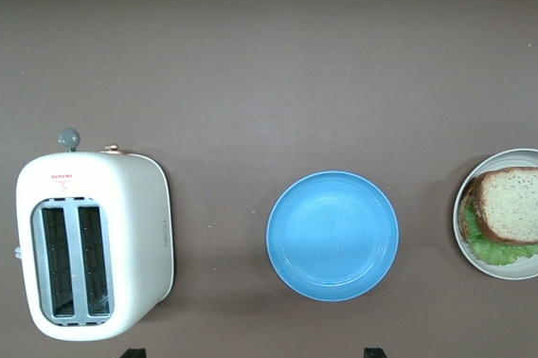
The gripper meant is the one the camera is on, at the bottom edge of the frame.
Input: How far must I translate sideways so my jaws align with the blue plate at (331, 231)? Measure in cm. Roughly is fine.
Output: Right 9 centimetres
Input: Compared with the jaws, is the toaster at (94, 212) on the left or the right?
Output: Left
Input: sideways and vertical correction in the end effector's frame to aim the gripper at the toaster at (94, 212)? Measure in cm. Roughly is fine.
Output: Left 22 centimetres, then up 4 centimetres
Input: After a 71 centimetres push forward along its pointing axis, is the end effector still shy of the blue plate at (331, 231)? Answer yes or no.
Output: No
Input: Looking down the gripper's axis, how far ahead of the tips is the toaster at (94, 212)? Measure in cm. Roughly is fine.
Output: 29 centimetres
